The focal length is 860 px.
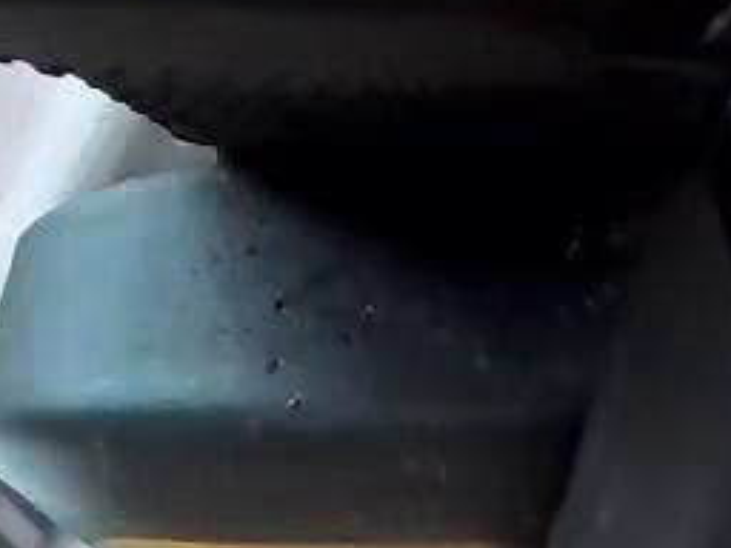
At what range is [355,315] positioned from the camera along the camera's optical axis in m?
0.084

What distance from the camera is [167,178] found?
0.318ft

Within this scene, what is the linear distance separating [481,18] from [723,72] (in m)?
0.018

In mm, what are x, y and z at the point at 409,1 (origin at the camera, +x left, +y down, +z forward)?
(-3, -18, 57)

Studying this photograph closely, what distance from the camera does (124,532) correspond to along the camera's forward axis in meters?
0.096

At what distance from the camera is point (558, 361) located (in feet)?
0.248

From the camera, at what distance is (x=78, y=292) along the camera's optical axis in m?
0.096

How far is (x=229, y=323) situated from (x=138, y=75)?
0.090ft

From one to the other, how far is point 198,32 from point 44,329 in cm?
4.5

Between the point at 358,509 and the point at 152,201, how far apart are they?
0.129 ft

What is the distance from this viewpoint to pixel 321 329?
0.276 feet

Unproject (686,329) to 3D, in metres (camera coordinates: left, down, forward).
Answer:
(-0.025, 0.004, 0.063)

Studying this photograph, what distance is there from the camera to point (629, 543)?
0.229ft

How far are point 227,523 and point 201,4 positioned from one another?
0.175 ft

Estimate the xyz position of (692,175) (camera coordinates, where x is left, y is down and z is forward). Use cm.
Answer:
(-2.6, -0.8, 6.5)

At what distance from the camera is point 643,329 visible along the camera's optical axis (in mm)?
68

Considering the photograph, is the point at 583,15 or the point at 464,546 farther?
the point at 464,546

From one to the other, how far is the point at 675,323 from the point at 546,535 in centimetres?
2.9

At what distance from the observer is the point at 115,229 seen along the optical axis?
9.6 centimetres
